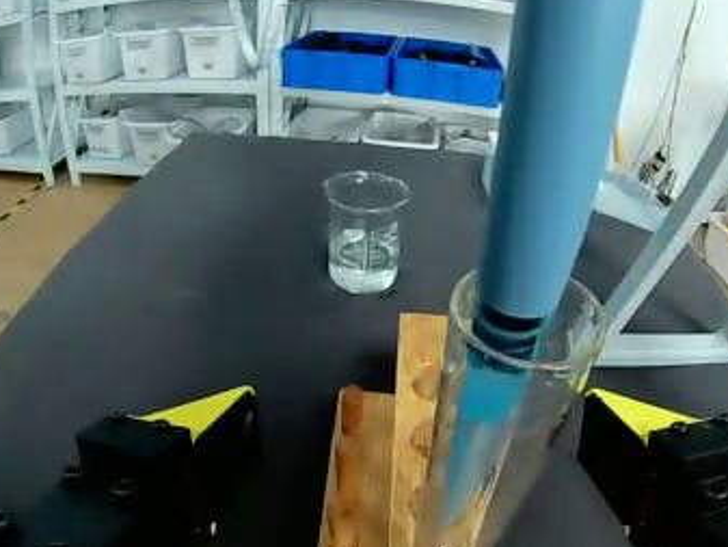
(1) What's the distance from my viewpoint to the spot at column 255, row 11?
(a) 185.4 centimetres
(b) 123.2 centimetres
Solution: a
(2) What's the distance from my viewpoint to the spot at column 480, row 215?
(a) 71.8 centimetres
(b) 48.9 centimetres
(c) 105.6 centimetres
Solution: b
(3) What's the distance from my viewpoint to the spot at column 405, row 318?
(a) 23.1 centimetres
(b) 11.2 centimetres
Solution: a
